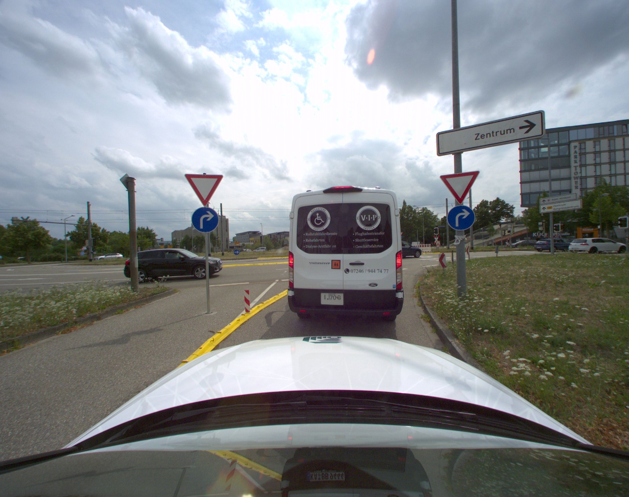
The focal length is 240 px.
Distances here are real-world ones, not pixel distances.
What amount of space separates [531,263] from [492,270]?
4364 mm

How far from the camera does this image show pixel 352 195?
4.04 m

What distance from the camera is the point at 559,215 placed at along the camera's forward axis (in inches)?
1800

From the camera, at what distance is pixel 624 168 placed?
5650cm

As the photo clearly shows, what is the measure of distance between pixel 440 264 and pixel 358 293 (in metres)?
6.93

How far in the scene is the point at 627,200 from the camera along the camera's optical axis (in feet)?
141

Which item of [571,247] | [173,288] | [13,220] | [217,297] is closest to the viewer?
[217,297]

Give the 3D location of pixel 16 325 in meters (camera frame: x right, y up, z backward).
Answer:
(-5.42, -1.38, -4.21)

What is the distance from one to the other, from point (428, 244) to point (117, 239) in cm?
9421

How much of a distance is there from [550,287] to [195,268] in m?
13.3

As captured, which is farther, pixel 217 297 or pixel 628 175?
pixel 628 175

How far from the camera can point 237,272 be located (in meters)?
13.4

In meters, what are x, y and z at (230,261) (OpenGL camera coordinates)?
(-8.20, -1.30, -21.78)

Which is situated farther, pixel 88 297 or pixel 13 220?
pixel 13 220

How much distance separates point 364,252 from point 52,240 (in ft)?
244

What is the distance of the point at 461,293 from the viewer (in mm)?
4810

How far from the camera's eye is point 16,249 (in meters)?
44.9

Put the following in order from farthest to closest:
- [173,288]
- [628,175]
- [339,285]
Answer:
[628,175] → [173,288] → [339,285]

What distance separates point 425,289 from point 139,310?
25.1 feet

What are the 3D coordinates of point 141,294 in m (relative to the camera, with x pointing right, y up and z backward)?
(-5.23, -1.39, -6.92)

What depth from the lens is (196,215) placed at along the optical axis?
17.8 feet

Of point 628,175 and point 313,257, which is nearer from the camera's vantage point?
point 313,257

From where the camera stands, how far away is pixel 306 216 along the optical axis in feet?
13.9
